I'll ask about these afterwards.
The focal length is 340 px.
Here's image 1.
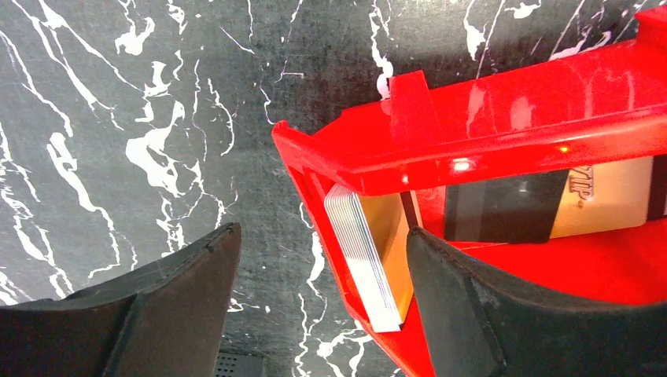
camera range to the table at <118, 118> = 17 cm
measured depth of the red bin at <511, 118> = 10 cm
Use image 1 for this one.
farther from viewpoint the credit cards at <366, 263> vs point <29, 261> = Point <29, 261>
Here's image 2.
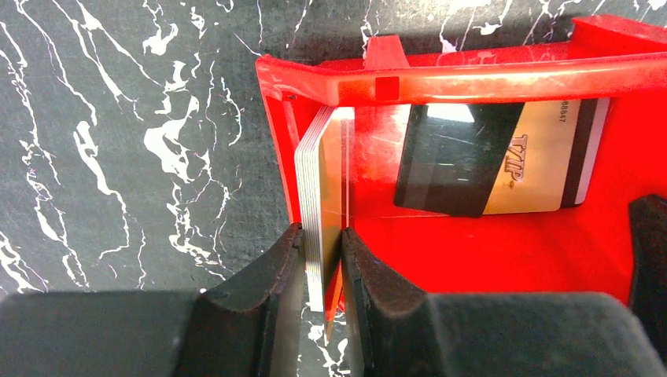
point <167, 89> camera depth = 19 cm
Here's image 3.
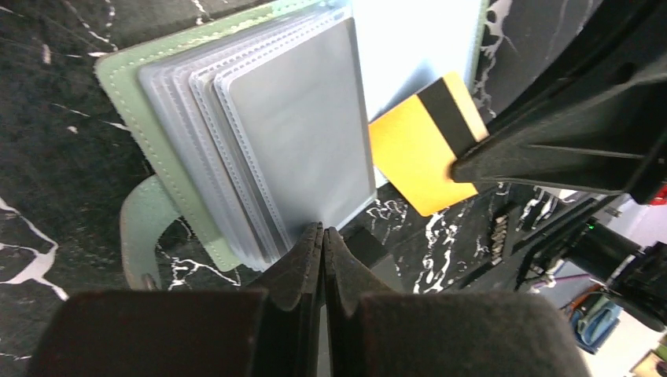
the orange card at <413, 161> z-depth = 17 cm
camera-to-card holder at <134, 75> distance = 10 cm
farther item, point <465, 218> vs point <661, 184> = Point <465, 218>
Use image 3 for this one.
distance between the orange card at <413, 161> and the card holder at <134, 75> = 13 cm
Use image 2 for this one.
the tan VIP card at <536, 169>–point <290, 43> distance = 15 cm
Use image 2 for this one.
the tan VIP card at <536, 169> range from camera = 19 cm
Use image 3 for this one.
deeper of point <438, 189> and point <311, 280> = Point <438, 189>
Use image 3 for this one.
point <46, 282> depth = 12 cm
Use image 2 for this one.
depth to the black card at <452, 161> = 19 cm
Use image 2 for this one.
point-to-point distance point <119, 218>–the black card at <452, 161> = 23 cm
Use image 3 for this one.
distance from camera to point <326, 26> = 11 cm
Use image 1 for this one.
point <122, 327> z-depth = 7 cm
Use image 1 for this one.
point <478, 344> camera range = 8 cm
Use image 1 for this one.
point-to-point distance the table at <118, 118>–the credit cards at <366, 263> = 14 cm
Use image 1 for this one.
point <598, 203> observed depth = 17 cm
